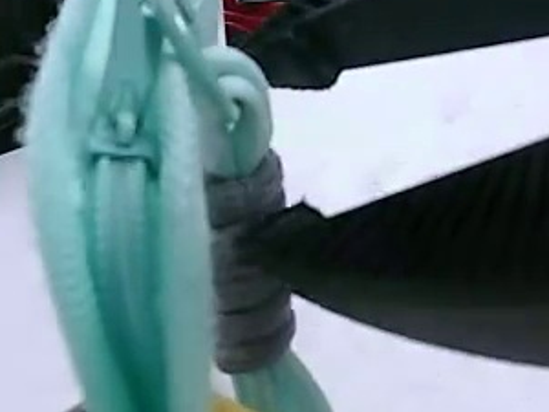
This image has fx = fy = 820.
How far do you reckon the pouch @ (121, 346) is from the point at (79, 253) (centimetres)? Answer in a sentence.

The segment joining the pouch @ (121, 346) and the point at (79, 253) has a length of 1.3 cm.

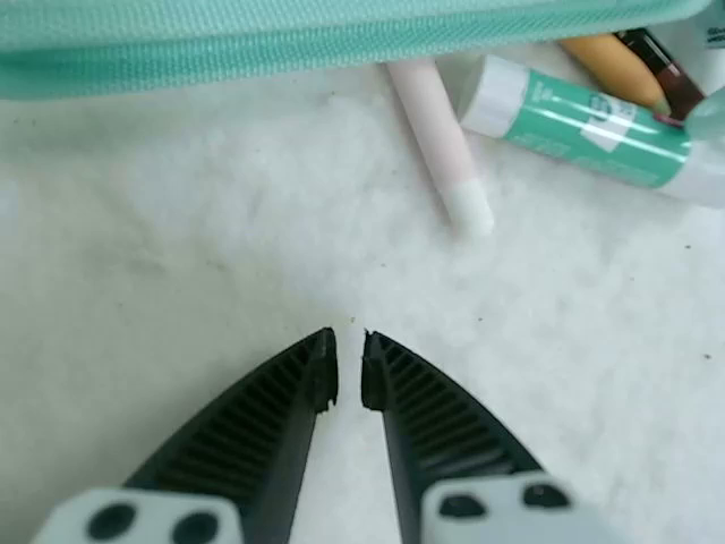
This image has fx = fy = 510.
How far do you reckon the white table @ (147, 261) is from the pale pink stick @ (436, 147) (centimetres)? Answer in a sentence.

The segment joining the white table @ (147, 261) and the pale pink stick @ (436, 147) has a length of 9.4 cm.

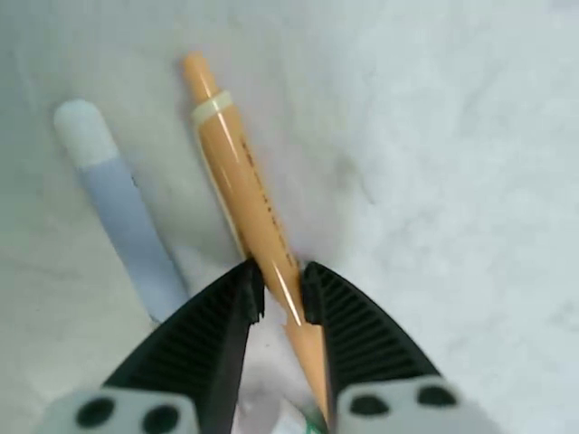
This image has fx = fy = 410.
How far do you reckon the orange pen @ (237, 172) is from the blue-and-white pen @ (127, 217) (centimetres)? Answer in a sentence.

The segment joining the orange pen @ (237, 172) and the blue-and-white pen @ (127, 217) has a length of 3.6 cm.

